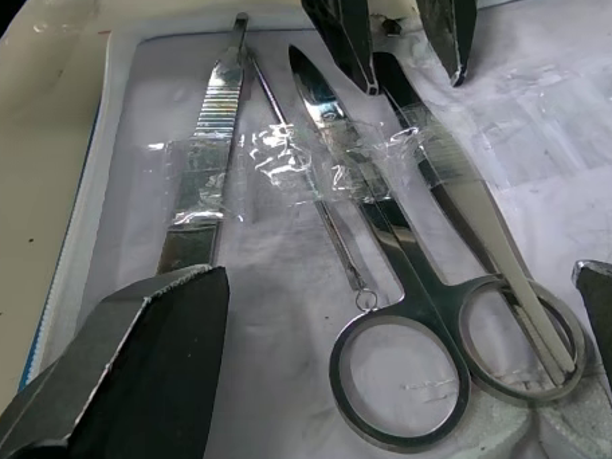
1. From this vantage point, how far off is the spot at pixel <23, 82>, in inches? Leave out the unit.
7.4
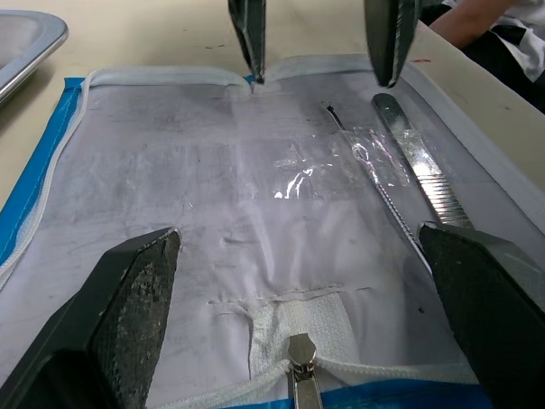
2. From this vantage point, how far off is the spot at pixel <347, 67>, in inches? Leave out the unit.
7.3
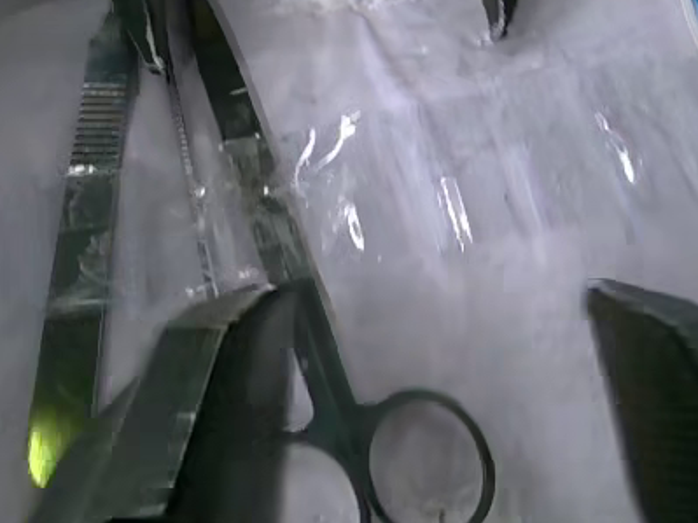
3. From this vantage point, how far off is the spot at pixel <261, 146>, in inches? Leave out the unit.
5.8
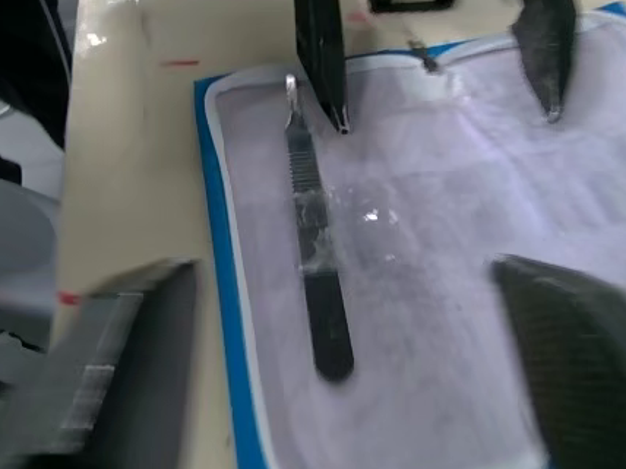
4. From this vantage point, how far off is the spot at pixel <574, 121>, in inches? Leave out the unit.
8.5
